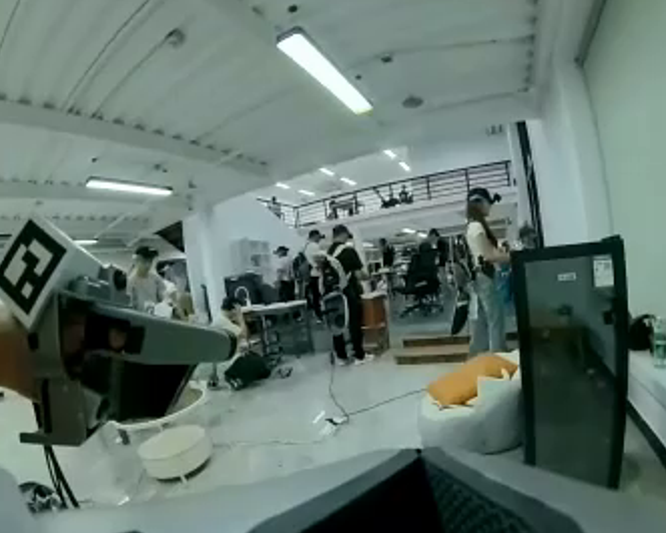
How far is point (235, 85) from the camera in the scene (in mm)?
2651

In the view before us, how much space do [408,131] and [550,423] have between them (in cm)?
356.4

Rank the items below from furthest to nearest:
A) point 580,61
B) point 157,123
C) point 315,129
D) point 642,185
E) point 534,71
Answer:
1. point 315,129
2. point 157,123
3. point 534,71
4. point 580,61
5. point 642,185

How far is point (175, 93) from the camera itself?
101.59 inches

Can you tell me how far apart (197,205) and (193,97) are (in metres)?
2.919

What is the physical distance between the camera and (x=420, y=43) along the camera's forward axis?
2182mm

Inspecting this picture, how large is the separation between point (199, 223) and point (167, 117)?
8.602 feet

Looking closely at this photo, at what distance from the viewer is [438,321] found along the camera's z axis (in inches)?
153.97

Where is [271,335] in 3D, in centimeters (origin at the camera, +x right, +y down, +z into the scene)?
(-97.8, 106.3, 478.8)

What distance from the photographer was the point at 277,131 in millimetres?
3680

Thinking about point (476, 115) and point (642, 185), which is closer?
point (642, 185)

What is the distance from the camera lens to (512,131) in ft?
20.298

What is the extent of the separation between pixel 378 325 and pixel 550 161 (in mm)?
2830

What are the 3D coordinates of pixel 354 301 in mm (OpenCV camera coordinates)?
(231, 396, 3446)

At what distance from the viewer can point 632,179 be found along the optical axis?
123.0 centimetres

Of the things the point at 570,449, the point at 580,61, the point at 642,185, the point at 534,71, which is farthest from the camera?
the point at 534,71

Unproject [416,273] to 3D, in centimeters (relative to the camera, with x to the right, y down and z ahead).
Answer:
(125.5, 9.6, 450.4)

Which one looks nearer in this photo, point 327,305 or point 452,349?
point 452,349

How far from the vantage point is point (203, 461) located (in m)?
1.746

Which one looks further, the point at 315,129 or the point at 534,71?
the point at 315,129

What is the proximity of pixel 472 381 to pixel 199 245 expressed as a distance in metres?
5.191

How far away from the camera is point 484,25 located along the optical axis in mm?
1877

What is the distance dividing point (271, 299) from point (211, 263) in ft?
4.011
